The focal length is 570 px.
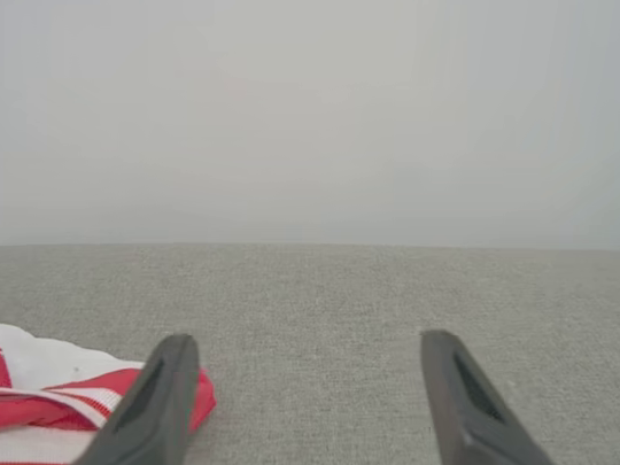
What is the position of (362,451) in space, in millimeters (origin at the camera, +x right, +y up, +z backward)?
(22, -95, -238)

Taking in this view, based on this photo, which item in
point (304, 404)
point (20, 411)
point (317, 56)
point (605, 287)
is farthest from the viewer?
point (317, 56)

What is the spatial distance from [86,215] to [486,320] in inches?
16.62

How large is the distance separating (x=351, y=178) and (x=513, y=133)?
0.166 m

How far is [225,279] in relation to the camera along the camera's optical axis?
0.371 metres

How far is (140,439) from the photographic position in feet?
0.254

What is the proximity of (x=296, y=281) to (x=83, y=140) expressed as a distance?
298 millimetres

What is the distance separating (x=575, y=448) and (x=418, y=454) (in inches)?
2.76

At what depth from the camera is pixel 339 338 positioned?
308 mm

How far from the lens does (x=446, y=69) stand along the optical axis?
20.61 inches

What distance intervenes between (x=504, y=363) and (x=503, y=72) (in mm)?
333

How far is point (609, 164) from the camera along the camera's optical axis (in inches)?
22.80

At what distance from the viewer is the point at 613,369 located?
284 millimetres

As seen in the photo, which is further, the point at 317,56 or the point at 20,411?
the point at 317,56

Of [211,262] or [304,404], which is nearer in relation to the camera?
[304,404]

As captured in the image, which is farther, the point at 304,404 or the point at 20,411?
the point at 304,404

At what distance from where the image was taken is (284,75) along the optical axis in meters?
0.520

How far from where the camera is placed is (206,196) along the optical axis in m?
0.573

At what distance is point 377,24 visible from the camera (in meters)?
0.500

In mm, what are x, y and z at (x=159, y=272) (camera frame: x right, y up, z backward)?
(-103, -28, -383)

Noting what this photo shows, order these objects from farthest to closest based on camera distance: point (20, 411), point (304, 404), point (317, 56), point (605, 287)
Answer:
point (317, 56) > point (605, 287) > point (304, 404) > point (20, 411)

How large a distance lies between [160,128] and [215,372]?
12.60 inches

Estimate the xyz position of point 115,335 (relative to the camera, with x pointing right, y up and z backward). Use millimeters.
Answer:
(-109, -58, -315)
